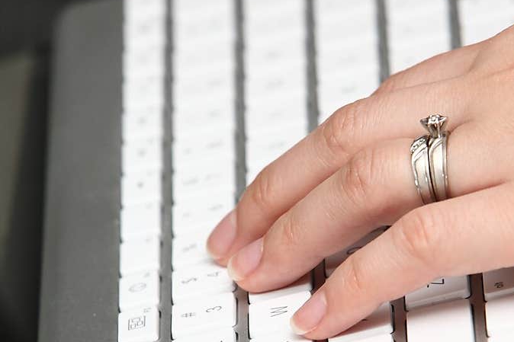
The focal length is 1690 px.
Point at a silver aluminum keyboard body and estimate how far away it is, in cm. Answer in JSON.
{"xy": [97, 261], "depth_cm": 42.8}
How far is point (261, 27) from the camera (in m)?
0.479
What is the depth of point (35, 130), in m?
0.501
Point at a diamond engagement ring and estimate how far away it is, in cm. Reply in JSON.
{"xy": [431, 160], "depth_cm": 39.5}
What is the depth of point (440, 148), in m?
0.396
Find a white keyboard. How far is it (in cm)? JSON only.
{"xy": [193, 161], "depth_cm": 44.8}
